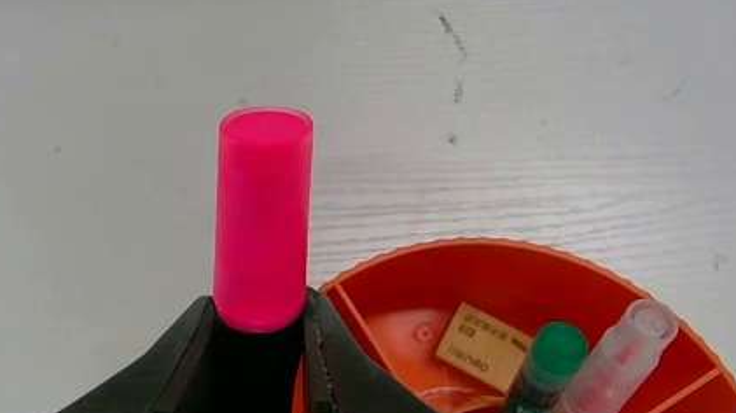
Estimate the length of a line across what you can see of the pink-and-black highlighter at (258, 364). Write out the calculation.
Real size ~ 1.1 cm
Endpoints: (220, 363), (295, 366)
Apparent size = sqrt((295 - 220)**2 + (366 - 363)**2) = 75 px
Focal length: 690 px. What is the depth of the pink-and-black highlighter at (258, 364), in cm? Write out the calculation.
Depth = focal length * real size / apparent size = 690 * 1.1 / 75 = 10.1 cm
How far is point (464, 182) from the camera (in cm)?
29.3
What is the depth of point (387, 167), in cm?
29.7
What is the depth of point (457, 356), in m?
0.242
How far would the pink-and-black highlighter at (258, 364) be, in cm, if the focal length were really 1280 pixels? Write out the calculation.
Depth = focal length * real size / apparent size = 1280 * 1.1 / 75 = 18.8 cm
